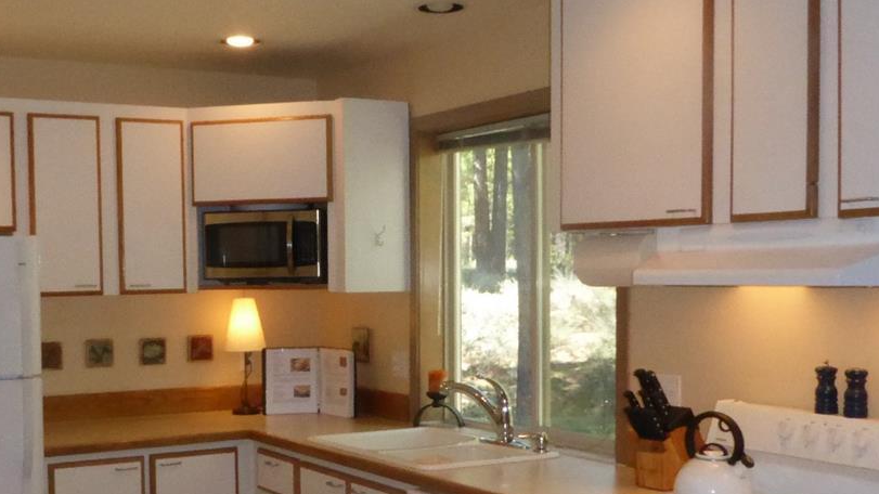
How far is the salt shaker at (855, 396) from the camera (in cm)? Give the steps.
Endpoints: (856, 368), (855, 418)
True size ≈ 12.5 cm
Size in pixels = sqrt((856 - 855)^2 + (418 - 368)^2) = 50 px
Focal length ≈ 1130 px
Distance from the camera = focal length * true size / size in pixels = 1130 * 12.5 / 50 = 282.5 cm
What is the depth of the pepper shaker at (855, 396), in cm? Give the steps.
Endpoints: (856, 368), (856, 418)
True size ≈ 12.5 cm
Size in pixels = 418 - 368 = 50 px
Distance from the camera = focal length * true size / size in pixels = 1130 * 12.5 / 50 = 282.5 cm
